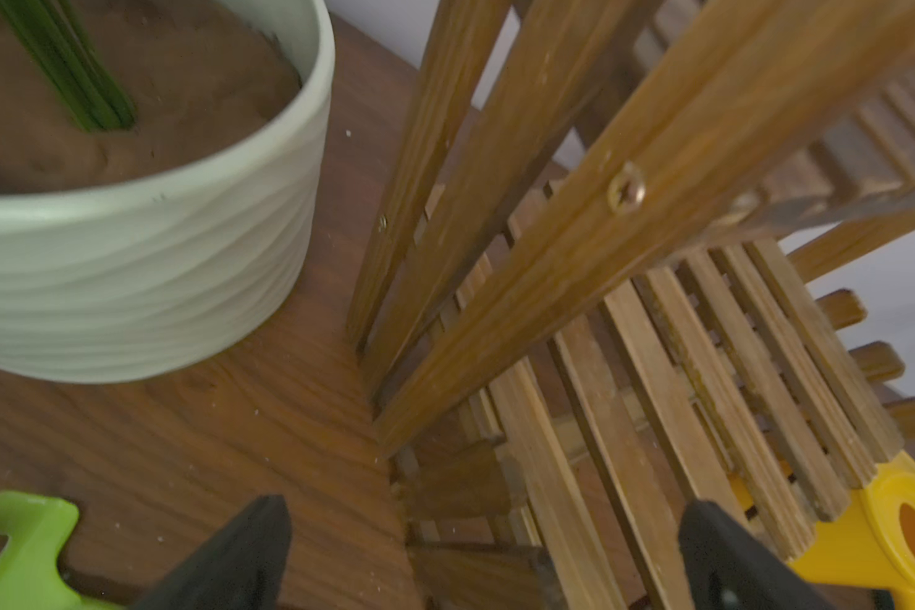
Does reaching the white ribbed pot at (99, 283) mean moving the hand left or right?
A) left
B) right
A) left
